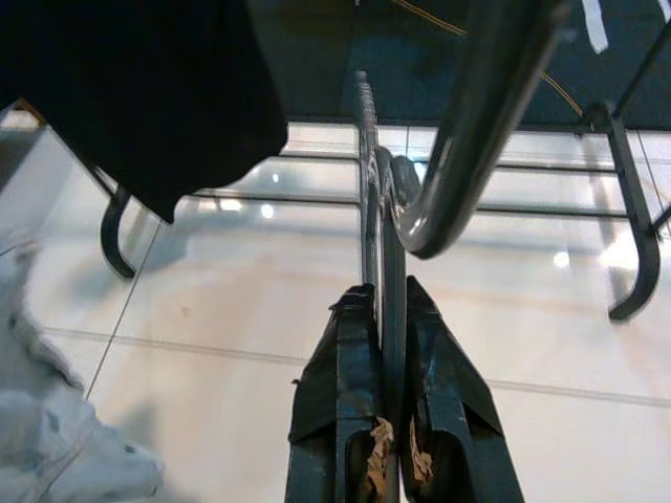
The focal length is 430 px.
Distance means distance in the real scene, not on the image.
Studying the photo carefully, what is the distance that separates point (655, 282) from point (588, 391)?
0.23 meters

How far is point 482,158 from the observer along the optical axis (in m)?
0.06

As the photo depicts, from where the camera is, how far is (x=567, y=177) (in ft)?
3.32

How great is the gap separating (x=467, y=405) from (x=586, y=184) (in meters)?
1.11

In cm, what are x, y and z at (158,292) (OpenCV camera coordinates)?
(-37.8, 10.1, 89.5)

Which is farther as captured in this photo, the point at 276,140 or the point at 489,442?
the point at 276,140

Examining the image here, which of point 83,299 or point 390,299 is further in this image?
point 83,299

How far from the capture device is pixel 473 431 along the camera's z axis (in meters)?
0.06

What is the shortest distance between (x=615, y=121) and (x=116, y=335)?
4.042ft

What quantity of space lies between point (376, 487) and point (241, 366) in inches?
31.64

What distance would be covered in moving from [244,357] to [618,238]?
0.84m

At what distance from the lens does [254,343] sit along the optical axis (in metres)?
0.84

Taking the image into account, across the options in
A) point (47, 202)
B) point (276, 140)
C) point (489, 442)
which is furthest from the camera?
point (47, 202)

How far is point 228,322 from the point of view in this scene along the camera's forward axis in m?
0.86

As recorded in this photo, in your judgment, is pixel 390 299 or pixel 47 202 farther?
pixel 47 202

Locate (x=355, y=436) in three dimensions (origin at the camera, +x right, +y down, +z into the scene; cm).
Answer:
(0.3, 2.7, 6.0)

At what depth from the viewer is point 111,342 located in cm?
84.3

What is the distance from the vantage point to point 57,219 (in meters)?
1.01

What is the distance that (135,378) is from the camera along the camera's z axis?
0.81 metres

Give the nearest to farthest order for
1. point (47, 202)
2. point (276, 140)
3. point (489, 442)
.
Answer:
point (489, 442) < point (276, 140) < point (47, 202)

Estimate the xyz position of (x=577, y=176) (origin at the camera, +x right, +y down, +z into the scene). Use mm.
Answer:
(577, -165, 1013)

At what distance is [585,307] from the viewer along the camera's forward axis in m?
0.86

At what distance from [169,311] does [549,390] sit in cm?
75.9
